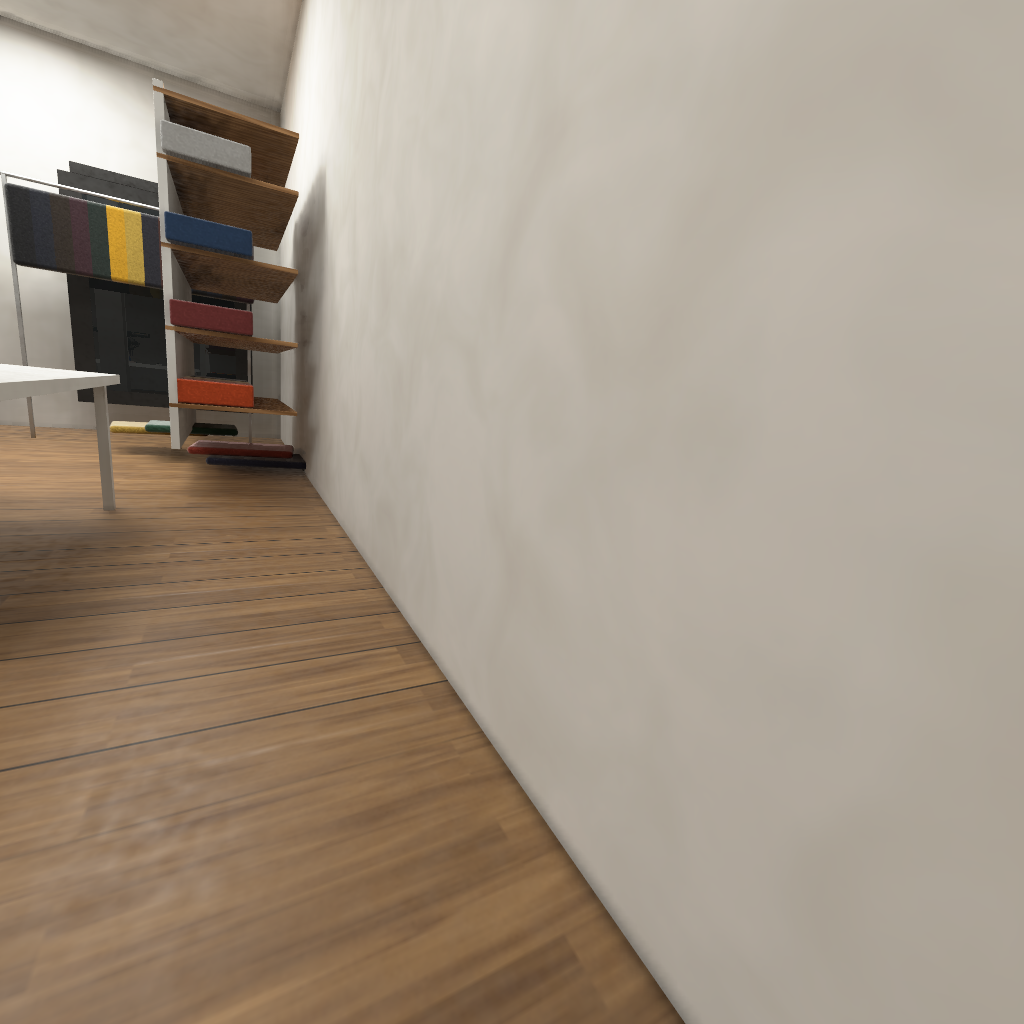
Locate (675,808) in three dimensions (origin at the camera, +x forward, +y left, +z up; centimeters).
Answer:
(74.7, -25.0, -45.3)

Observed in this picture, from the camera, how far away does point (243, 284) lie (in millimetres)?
4156

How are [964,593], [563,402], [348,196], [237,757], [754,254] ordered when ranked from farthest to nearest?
[348,196] → [237,757] → [563,402] → [754,254] → [964,593]

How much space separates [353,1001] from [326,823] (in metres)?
0.331

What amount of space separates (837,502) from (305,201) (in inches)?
195.67

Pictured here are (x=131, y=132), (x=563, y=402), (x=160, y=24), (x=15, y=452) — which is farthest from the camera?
(x=131, y=132)

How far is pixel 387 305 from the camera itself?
6.762ft

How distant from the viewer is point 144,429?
15.121 ft

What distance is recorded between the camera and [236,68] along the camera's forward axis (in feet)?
16.904

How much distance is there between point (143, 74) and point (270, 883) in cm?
782.5

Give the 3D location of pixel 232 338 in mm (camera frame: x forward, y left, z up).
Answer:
(3396, 1943, 1206)

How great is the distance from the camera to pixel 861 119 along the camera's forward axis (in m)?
0.510

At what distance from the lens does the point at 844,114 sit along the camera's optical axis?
52.4 cm

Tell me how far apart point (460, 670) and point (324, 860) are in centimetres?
59.9

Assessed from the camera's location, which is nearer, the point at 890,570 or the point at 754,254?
the point at 890,570

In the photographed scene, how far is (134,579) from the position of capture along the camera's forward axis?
6.615ft

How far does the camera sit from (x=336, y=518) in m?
3.193

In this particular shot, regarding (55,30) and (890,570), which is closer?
(890,570)

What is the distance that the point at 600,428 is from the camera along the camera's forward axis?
88.2cm

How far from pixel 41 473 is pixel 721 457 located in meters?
4.688

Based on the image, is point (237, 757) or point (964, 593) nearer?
point (964, 593)

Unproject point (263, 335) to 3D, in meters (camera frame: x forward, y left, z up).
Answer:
(6.416, 3.263, 2.318)

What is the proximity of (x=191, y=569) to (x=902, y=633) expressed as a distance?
248.3 centimetres
